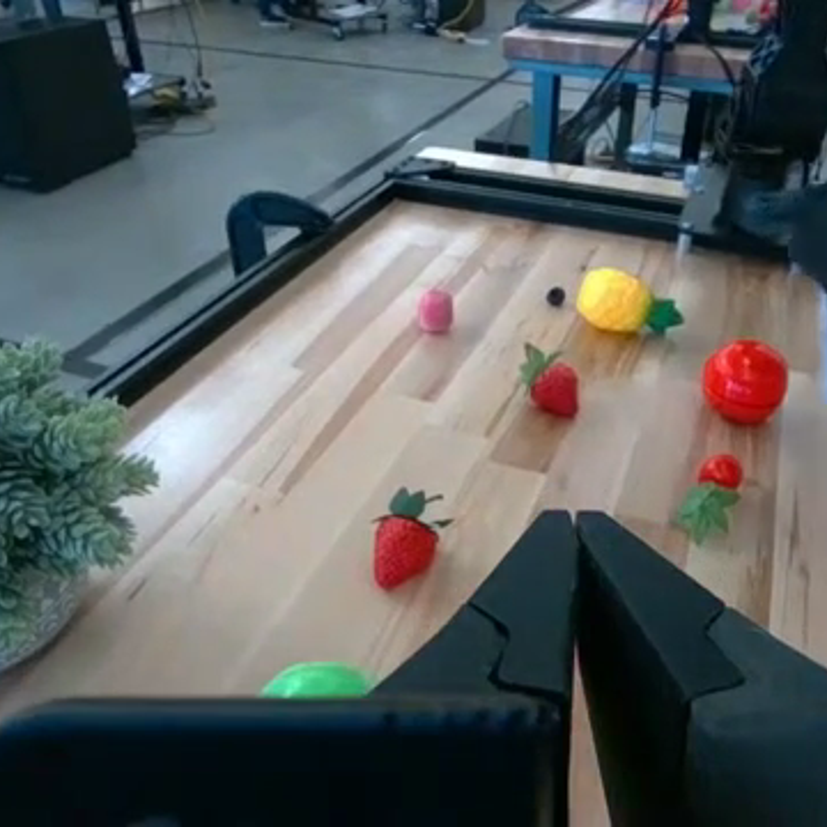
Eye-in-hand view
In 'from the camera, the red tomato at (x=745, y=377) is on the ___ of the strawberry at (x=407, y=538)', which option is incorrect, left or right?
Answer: Left.
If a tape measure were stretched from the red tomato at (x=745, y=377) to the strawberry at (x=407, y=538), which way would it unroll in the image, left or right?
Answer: Left.
